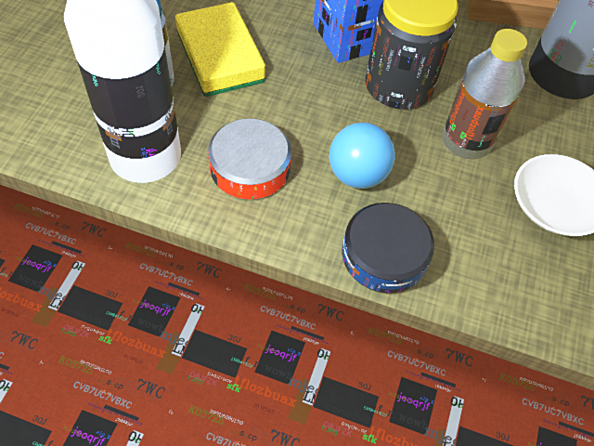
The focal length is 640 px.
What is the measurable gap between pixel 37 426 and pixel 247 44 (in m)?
0.837

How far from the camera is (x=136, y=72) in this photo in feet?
1.765

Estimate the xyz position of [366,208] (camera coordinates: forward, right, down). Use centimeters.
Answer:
(62.1, 6.7, -1.4)

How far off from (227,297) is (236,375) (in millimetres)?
167

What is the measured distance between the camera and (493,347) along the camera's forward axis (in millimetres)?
601

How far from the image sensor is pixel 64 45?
29.96 inches

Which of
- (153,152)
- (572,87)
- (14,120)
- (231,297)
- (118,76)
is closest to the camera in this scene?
(118,76)

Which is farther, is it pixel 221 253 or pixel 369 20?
pixel 369 20

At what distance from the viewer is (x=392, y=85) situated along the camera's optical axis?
2.304ft

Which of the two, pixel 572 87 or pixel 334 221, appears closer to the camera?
pixel 334 221

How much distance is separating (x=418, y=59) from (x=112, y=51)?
313 mm

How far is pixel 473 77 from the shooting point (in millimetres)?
625

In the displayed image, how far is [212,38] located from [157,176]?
7.41 inches

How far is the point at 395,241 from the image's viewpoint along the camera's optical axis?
60.3cm

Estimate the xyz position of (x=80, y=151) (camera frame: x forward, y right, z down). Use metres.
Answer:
(0.681, -0.230, -0.075)

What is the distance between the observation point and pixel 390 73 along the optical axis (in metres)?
0.691

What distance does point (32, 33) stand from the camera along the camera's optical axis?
2.521ft
